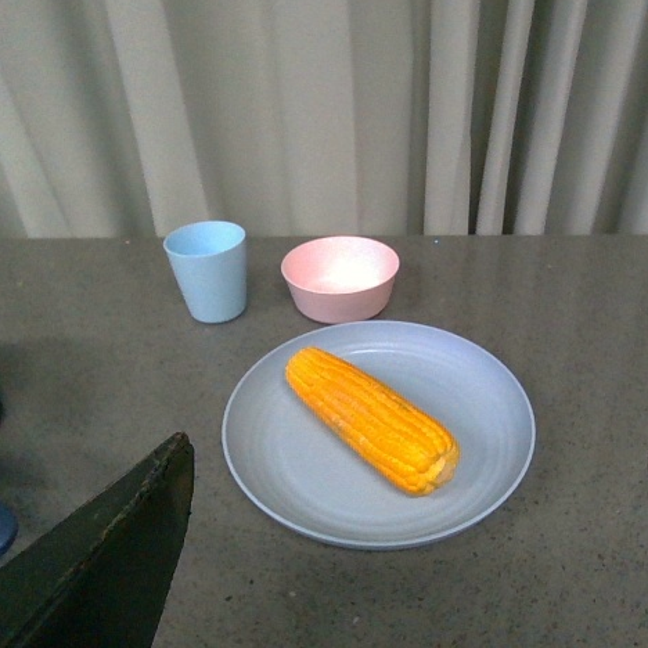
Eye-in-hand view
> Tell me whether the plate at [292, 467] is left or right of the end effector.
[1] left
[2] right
1
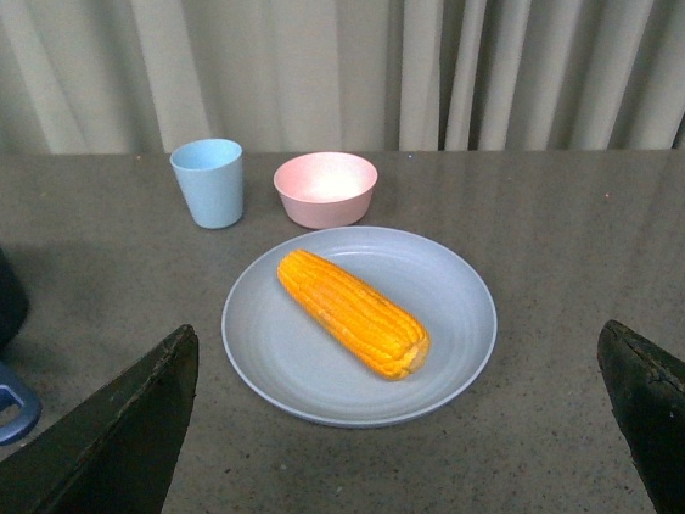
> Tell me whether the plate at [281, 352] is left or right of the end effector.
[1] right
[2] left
2
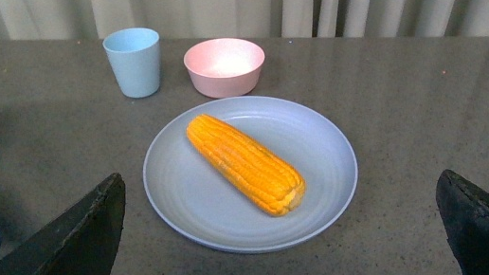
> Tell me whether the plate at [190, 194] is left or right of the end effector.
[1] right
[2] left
2
